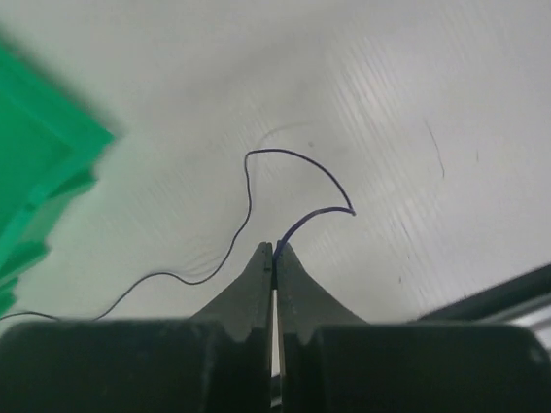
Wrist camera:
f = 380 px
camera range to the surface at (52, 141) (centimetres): 34
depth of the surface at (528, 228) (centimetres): 33
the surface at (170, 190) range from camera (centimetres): 35
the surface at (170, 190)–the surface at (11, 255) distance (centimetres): 14
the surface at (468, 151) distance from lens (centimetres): 32
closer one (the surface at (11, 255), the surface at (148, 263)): surface at (11, 255)
